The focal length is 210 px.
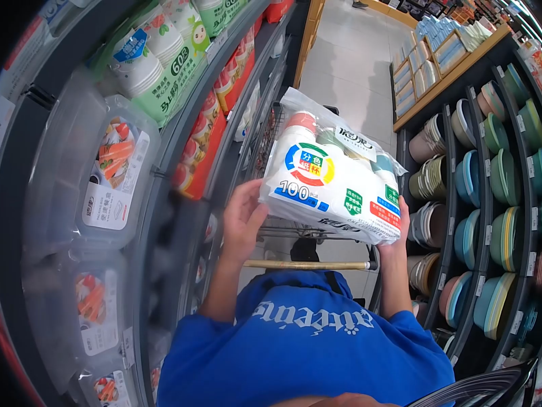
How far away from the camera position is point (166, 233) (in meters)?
0.603

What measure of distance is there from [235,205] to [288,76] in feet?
5.228

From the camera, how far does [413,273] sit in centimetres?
127.1

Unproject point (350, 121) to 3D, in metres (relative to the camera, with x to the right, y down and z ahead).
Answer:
(0.777, -0.835, 1.876)

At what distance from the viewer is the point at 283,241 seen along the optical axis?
1.612 meters

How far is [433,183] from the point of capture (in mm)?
1215

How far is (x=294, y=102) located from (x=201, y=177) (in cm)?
34.4

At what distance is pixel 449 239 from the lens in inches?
36.67

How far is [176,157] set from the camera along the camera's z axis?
35.2 cm

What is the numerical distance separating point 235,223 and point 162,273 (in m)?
0.447

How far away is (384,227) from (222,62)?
0.479m

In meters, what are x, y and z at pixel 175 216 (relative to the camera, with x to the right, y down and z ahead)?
(-0.298, 0.039, 0.604)

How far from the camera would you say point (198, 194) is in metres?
0.601

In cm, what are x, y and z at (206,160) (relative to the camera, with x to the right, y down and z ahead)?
(-19.2, -12.7, 58.9)

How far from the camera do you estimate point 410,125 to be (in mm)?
1545

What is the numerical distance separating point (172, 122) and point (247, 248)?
26.3 cm

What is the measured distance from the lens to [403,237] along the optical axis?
15.27 inches

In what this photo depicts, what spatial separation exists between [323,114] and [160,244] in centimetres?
60.3
